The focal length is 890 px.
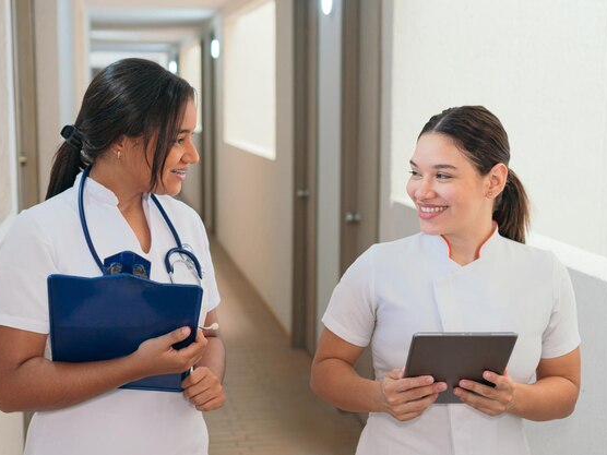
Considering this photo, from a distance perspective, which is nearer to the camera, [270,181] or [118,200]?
[118,200]

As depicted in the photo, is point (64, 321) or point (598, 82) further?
point (598, 82)

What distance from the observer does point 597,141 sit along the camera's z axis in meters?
3.81

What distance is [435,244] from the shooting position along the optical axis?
196cm

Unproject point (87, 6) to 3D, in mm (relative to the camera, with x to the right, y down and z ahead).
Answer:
(-2570, -2642, 10604)

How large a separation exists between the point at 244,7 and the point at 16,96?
5335mm

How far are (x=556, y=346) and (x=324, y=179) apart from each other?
4145 millimetres

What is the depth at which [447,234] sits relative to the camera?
77.0 inches

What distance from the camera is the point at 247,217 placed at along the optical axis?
30.8 feet

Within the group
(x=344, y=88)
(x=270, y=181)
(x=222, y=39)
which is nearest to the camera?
(x=344, y=88)

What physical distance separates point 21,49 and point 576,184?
3.17m

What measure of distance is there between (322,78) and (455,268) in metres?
4.26

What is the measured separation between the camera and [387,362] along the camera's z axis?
1.93m

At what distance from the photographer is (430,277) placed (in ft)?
6.27

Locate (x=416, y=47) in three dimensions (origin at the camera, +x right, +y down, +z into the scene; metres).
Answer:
(0.53, -0.84, 4.16)

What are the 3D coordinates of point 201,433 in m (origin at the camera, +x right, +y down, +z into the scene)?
(-0.21, 0.43, 1.87)

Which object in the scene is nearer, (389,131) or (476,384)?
(476,384)

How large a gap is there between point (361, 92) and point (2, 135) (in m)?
2.41

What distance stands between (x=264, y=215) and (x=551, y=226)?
4418 mm

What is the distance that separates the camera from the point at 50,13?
518cm

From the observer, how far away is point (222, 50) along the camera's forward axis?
36.4 ft

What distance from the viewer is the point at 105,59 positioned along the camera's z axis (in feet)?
88.6

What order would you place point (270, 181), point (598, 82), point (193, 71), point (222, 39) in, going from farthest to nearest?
point (193, 71)
point (222, 39)
point (270, 181)
point (598, 82)
